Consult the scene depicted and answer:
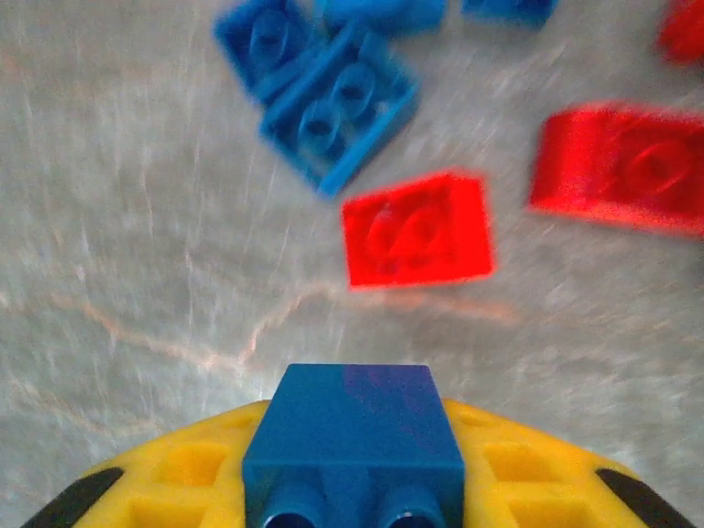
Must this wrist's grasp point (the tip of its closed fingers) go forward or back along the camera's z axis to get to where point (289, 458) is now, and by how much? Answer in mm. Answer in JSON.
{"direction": "back", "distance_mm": 35}

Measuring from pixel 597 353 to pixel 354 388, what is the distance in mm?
109

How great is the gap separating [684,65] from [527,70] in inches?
2.02

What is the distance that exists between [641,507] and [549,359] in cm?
10.1

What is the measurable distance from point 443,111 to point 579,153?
50mm

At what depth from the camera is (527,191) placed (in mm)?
154

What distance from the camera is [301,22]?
14.5cm

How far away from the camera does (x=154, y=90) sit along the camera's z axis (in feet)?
0.581

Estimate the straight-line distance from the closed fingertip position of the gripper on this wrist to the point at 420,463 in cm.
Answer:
3.6

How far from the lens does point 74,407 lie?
180mm

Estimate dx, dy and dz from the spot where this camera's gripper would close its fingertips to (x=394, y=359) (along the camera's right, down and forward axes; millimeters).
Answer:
(14, 1, 66)

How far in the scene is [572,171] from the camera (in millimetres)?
133

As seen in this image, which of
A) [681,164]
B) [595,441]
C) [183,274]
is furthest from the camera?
[183,274]

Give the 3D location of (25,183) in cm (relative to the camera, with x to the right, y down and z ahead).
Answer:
(-14.4, -3.4, 18.6)

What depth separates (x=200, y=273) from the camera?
0.172 m

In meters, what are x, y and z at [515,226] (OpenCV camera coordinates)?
(0.057, -0.012, 0.154)

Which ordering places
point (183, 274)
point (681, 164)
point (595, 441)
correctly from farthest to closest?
point (183, 274) → point (595, 441) → point (681, 164)

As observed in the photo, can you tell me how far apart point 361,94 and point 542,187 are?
68 mm

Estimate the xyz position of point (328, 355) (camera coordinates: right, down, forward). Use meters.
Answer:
(-0.011, 0.036, 0.164)

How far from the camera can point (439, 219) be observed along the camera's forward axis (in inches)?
5.16

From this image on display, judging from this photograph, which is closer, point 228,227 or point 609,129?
point 609,129

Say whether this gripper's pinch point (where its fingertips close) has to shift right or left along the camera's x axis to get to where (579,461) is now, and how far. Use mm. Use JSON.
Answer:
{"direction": "right", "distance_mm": 34}

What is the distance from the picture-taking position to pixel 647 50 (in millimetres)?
148

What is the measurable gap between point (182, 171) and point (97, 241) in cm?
4.8

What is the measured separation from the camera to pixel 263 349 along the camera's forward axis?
0.168 meters

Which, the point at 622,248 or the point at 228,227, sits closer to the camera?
the point at 622,248
